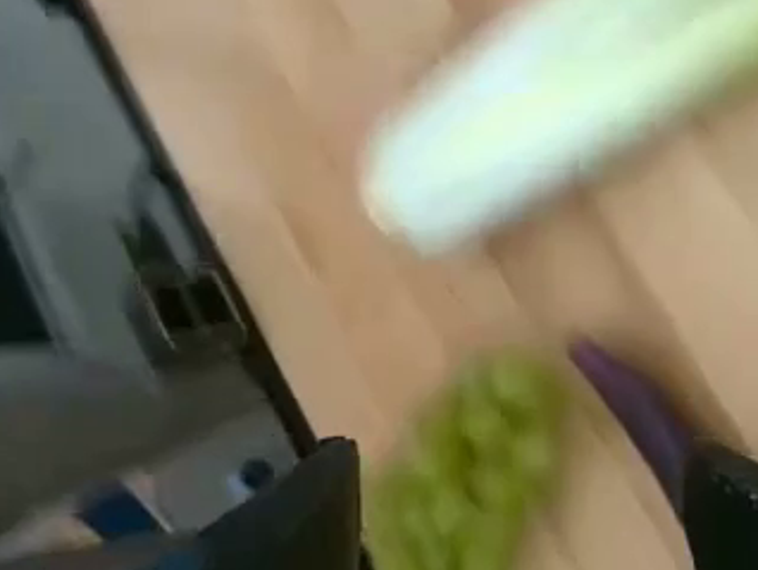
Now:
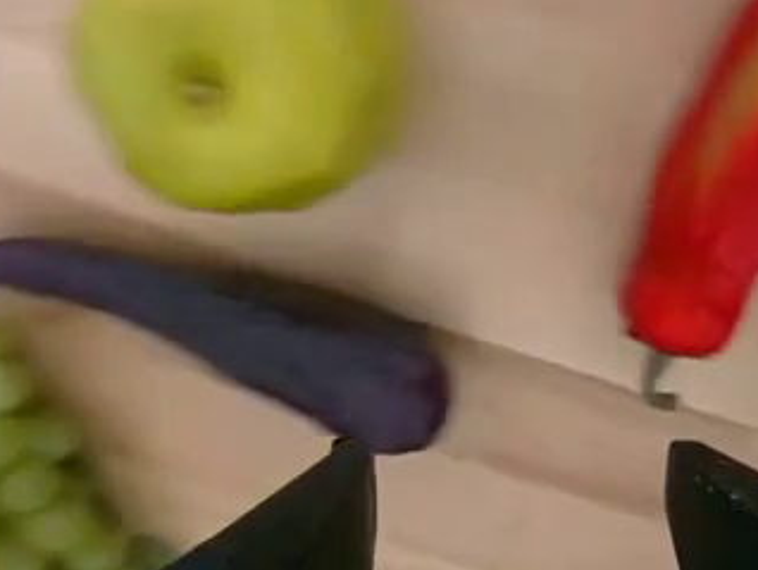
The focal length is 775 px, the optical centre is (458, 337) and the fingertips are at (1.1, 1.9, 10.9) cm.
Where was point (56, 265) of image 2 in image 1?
[646, 410]
